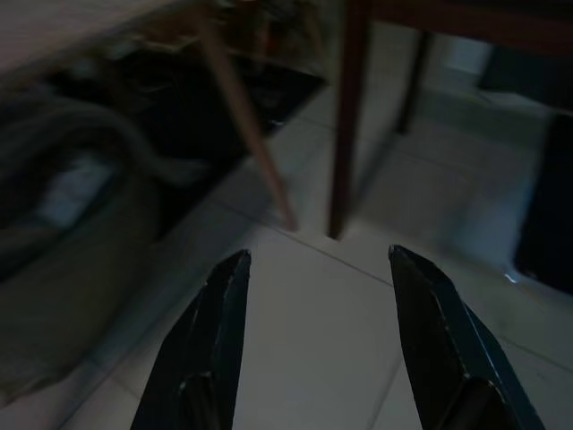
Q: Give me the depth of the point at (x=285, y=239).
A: Around 102.0 centimeters.
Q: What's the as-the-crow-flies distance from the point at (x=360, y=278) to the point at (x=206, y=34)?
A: Around 64.9 centimeters.
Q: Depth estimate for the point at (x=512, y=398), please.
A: Around 6.1 centimeters.
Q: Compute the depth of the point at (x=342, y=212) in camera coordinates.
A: Around 94.2 centimeters.
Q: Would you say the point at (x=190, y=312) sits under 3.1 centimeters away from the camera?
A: No.
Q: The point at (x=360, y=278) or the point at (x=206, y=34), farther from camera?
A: The point at (x=360, y=278).
